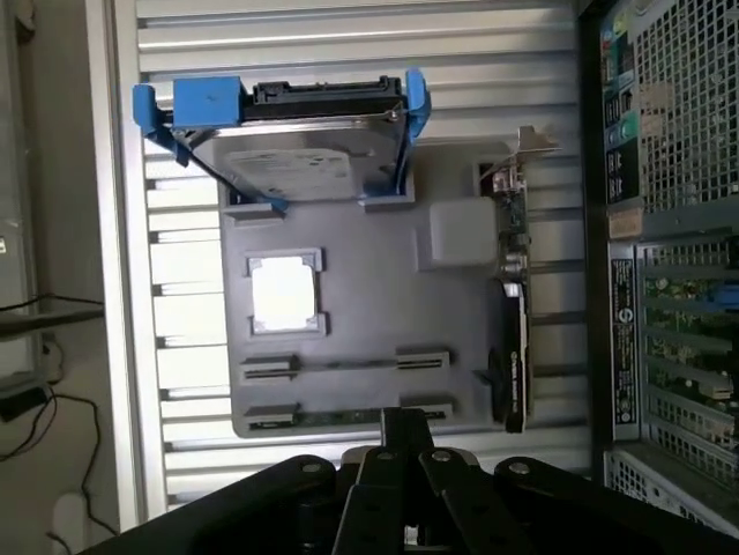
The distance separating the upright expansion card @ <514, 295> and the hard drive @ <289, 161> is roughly 14.6 cm.
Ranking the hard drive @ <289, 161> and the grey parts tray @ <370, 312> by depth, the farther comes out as the grey parts tray.
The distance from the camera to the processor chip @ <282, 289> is 32.0 cm.
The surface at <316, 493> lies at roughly 9.5 cm from the camera.
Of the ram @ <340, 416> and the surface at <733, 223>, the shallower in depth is the surface at <733, 223>.
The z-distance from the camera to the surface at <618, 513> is 8.4 cm.
